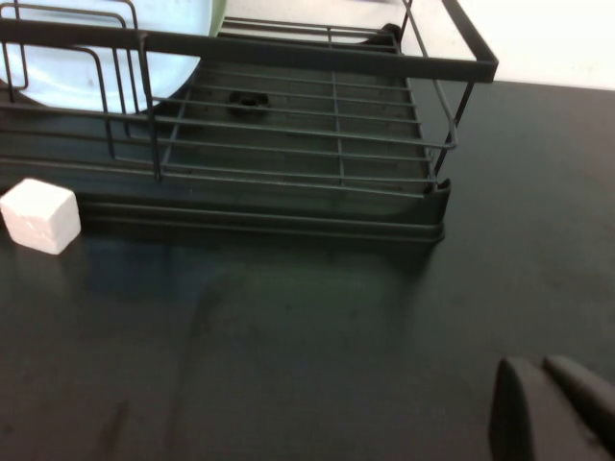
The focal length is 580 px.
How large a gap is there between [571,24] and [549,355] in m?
0.445

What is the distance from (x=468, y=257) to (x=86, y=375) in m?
0.253

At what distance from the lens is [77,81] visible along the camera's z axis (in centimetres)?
47.0

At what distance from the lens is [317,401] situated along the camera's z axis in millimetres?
305

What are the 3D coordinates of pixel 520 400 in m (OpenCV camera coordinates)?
(0.036, 0.026, 0.098)

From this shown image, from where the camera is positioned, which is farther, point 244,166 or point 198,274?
point 244,166

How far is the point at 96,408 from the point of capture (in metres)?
0.288

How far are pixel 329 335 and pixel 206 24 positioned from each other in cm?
26.8

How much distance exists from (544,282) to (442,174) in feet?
0.415

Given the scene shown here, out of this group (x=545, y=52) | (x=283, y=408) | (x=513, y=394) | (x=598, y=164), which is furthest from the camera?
(x=545, y=52)

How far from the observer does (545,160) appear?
20.14 inches

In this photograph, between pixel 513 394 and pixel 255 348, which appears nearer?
pixel 513 394

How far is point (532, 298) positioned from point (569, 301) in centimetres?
2.5

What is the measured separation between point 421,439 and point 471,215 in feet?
0.649

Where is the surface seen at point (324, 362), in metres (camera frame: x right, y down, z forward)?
(0.010, 0.066, 0.324)

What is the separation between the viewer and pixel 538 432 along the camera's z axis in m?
0.088

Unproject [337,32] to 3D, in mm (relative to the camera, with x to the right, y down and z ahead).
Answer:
(36, -237, 658)

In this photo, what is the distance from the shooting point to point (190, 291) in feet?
1.152

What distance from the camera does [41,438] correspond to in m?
0.274

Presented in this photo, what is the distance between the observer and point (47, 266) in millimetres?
352

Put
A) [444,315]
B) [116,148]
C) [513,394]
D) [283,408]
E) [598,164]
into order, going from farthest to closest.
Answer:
[598,164] > [116,148] > [444,315] > [283,408] > [513,394]

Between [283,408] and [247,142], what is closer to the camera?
[283,408]

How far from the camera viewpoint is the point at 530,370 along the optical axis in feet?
0.350
